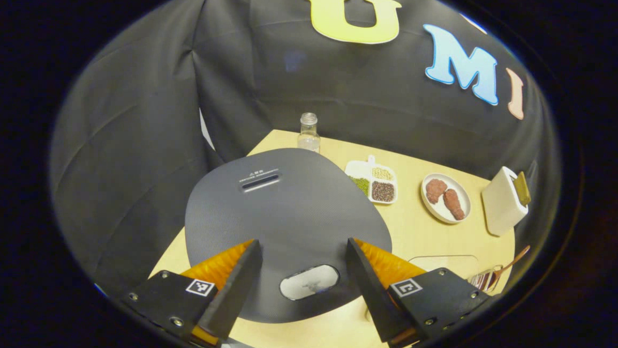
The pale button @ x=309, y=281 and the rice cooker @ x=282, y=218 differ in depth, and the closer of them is the pale button.
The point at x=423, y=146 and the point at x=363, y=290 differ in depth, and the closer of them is the point at x=363, y=290.
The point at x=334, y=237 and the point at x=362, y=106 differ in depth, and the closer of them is the point at x=334, y=237.
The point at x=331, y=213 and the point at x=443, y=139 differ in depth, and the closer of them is the point at x=331, y=213.
